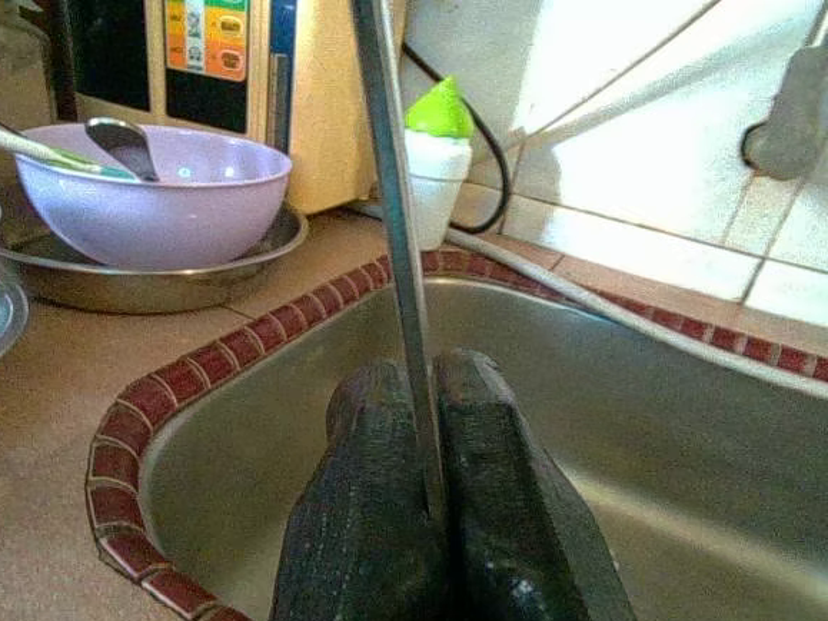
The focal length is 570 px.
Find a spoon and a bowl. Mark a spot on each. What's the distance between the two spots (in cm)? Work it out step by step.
Spoon: at (123, 139), depth ≈ 21.1 cm
Bowl: at (216, 199), depth ≈ 27.4 cm
Offset in the image plane ≈ 1.9 cm
Depth offset = 27.4 - 21.1 = 6.3 cm
Straight-line distance = √(offset in the image plane² + depth offset²) = √(1.9² + 6.3²) = 6.6 cm
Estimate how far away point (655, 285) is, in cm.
43.7
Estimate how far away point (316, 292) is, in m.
0.34
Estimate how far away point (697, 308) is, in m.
0.41
